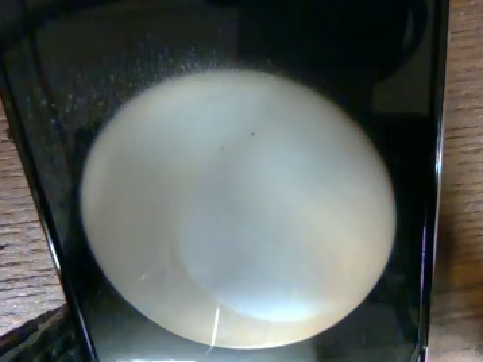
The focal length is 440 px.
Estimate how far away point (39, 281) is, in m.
0.093
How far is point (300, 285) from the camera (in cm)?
8.1
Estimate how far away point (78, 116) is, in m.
0.074
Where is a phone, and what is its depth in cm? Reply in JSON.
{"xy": [112, 14], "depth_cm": 6.9}
